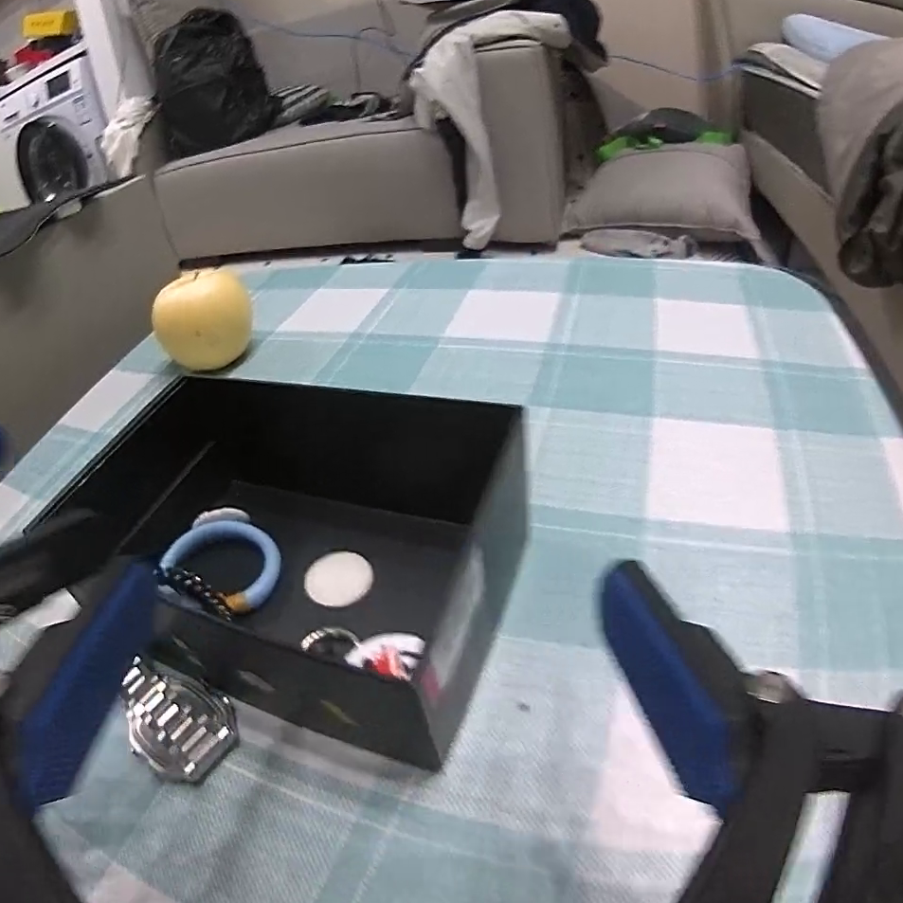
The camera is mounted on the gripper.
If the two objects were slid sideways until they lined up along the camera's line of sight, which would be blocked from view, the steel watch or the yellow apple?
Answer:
the yellow apple
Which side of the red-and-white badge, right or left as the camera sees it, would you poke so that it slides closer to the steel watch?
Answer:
right
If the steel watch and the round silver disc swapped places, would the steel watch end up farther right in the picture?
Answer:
yes
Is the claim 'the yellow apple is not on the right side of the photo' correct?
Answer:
yes
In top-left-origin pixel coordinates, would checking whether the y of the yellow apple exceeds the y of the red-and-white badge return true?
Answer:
no
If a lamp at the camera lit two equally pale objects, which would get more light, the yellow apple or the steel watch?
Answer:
the steel watch
